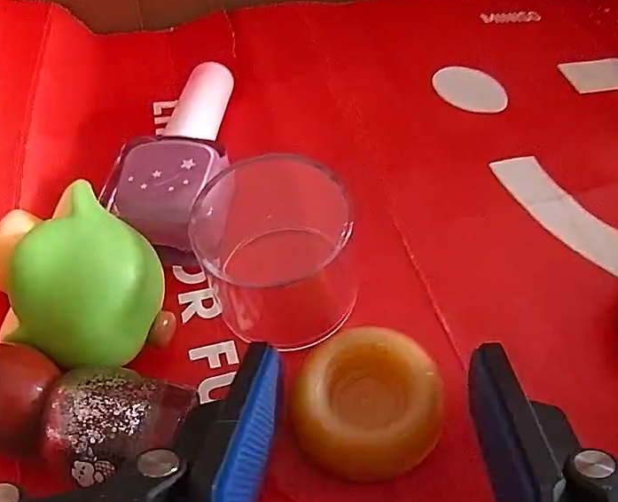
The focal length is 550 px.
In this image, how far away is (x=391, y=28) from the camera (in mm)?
230

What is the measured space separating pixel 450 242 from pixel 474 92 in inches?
3.15

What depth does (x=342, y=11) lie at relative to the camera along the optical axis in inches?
9.32

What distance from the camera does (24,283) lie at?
10.9cm

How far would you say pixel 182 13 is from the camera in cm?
22.7

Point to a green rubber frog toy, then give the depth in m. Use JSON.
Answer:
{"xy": [85, 279], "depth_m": 0.109}

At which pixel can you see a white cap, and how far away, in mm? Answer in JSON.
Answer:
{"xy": [201, 101], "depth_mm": 175}

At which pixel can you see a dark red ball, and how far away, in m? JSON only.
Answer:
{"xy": [5, 395], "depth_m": 0.102}

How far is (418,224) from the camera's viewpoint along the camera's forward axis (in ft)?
0.537

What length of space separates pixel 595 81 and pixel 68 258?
228mm

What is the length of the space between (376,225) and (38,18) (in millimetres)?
159

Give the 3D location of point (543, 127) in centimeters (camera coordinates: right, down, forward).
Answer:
(9.2, -4.8, 19.7)

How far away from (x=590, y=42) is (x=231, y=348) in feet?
0.757

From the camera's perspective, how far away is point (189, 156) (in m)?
0.155

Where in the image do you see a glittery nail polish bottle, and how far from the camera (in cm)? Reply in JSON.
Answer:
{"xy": [112, 417], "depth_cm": 10.1}

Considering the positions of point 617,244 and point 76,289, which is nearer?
point 76,289

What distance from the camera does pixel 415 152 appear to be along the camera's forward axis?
0.598 feet

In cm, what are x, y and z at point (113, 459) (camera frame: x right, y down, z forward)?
(-3.9, 4.1, 9.8)

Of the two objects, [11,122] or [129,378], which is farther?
[11,122]

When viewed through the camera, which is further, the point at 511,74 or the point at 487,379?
the point at 511,74

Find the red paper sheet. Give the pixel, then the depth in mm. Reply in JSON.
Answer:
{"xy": [378, 151], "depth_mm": 182}

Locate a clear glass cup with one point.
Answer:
[280,262]

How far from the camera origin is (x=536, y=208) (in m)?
0.168
